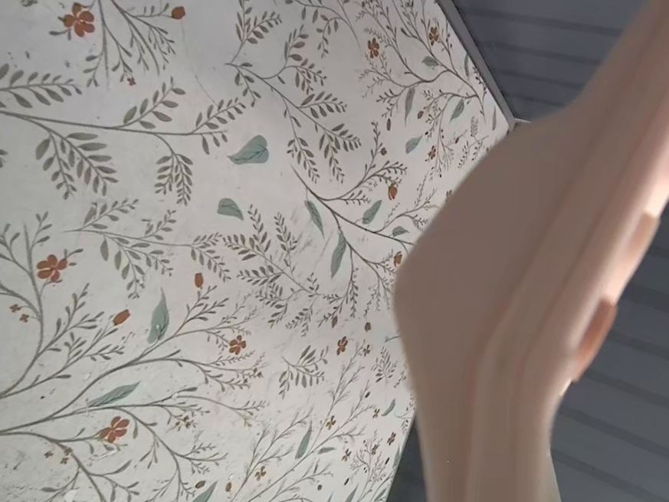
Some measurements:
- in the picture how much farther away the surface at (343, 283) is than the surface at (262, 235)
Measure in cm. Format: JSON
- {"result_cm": 8.5}
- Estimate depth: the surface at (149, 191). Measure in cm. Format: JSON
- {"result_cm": 33.7}
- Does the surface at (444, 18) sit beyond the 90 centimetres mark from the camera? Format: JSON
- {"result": false}
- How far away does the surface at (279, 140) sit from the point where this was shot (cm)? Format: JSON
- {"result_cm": 39.5}
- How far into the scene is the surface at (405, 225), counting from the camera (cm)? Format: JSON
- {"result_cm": 54.3}
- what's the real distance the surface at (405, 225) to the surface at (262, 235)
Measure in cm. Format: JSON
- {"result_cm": 18.5}
